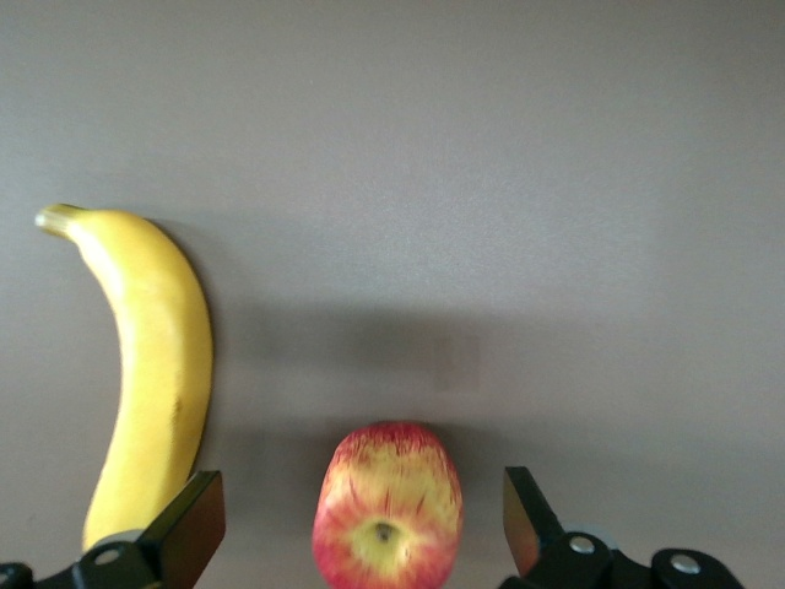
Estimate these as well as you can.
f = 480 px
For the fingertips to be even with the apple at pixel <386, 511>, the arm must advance 0.03 meters.
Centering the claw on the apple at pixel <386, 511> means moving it 0.01 meters to the right and 0.03 meters down.
